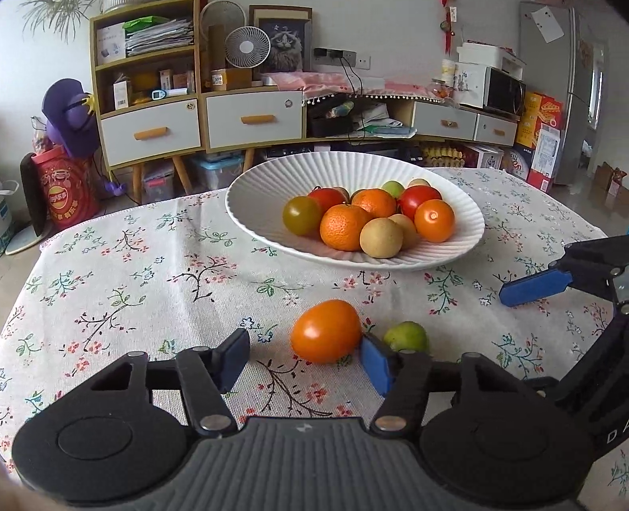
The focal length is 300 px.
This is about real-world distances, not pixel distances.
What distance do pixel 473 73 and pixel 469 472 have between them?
1.83 m

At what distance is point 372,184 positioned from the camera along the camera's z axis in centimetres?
29.7

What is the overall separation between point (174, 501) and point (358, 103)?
1.32m

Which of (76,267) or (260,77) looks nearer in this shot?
(76,267)

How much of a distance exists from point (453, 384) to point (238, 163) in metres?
1.15

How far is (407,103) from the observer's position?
1192 mm

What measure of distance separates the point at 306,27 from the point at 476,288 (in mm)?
1353

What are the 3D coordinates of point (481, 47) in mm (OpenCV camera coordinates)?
(941, -1170, 1153)

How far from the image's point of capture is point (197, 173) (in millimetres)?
1114

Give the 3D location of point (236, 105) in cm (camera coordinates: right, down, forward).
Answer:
(-27.1, -53.4, 93.0)

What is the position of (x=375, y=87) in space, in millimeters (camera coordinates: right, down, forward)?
(260, -707, 1094)

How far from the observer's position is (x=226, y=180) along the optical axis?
1.12 metres

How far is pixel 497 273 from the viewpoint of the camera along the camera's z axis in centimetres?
22.0

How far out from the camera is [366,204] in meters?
0.22

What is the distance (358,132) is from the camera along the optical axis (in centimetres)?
115.7

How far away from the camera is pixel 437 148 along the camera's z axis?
1.41 meters

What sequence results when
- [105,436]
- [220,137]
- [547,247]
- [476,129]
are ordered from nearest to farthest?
[105,436]
[547,247]
[220,137]
[476,129]

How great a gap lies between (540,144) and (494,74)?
0.56 meters

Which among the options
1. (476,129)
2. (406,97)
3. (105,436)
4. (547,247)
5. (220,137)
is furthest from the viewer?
(476,129)

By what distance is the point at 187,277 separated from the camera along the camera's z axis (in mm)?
197

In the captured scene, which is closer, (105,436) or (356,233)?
(105,436)

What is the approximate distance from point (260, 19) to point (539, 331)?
137.7 centimetres

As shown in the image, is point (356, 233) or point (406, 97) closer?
point (356, 233)
